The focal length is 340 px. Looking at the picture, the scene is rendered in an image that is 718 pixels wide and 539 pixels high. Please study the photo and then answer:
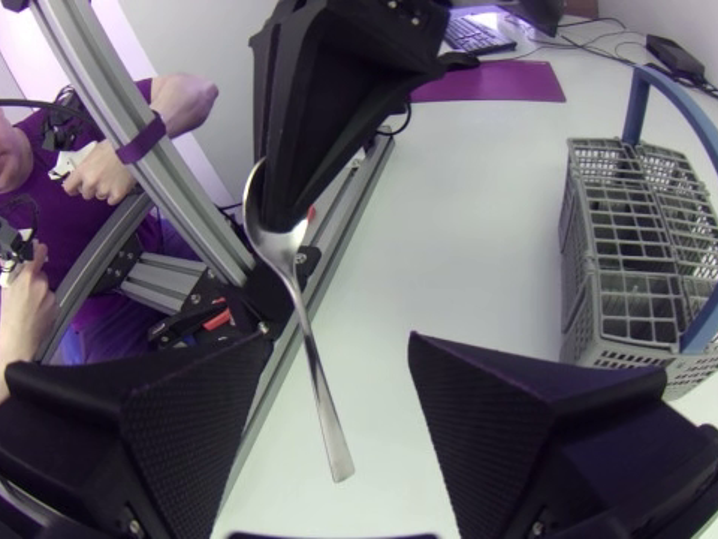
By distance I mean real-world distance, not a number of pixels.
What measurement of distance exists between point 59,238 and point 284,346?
0.572 meters

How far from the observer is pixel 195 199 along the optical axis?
0.240 meters

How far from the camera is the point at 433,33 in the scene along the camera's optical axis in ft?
0.317

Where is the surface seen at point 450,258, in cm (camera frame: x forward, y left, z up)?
(37.7, -10.4, 1.2)

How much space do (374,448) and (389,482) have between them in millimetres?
35

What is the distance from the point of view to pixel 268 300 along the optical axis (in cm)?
32.0

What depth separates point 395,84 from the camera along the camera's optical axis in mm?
110

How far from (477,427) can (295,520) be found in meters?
0.266

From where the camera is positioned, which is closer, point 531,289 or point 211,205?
point 211,205

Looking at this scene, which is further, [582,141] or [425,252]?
[425,252]

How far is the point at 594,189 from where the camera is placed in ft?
0.740

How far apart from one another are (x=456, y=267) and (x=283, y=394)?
0.230 m

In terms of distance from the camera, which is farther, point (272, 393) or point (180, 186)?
point (272, 393)

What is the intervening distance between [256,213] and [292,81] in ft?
0.165

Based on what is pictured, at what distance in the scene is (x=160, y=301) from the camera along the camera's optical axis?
416 millimetres

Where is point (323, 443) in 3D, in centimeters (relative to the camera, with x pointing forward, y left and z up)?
(28.5, 3.1, -16.2)

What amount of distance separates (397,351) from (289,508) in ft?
0.609

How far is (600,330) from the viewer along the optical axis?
0.529 ft

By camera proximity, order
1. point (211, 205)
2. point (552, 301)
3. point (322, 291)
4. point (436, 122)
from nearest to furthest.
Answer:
point (211, 205) → point (552, 301) → point (322, 291) → point (436, 122)

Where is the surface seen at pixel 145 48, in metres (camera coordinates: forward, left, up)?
(0.872, 0.779, 0.809)

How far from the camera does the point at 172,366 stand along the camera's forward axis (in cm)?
6.3

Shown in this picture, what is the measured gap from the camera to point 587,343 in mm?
188

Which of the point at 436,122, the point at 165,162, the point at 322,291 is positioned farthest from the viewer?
the point at 436,122
